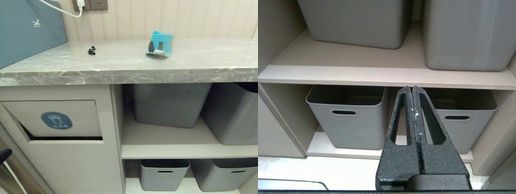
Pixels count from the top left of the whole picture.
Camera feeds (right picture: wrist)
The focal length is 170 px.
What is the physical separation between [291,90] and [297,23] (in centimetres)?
26.2

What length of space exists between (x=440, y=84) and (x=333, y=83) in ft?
0.955

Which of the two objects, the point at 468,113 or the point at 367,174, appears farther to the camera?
the point at 367,174

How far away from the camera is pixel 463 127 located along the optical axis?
59.8 centimetres

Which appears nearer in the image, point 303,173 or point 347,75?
point 347,75

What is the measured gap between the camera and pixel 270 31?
0.541 m

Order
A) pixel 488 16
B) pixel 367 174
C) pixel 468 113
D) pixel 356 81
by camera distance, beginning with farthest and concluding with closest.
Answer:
pixel 367 174 > pixel 468 113 > pixel 356 81 > pixel 488 16

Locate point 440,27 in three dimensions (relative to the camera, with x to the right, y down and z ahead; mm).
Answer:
(127, -164, 400)

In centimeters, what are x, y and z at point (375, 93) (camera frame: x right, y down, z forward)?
(-6.1, -1.9, 88.7)

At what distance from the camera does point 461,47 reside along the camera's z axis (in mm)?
430

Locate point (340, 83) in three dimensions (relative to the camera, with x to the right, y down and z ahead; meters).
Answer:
(-0.126, -0.037, 0.486)

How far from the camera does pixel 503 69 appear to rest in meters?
0.476

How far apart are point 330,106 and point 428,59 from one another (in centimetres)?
33.8

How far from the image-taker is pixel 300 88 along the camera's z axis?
694 mm

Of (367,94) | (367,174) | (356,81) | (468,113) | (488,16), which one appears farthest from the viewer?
(367,94)

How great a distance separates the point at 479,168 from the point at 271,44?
871 millimetres

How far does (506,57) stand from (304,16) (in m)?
0.620

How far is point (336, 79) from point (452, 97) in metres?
0.610

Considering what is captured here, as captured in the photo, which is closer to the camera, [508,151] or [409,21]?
[508,151]

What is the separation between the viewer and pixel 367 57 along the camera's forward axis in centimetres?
55.7

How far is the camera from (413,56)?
1.817 feet

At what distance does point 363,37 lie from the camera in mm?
576

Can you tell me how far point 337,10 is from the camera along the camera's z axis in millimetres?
527
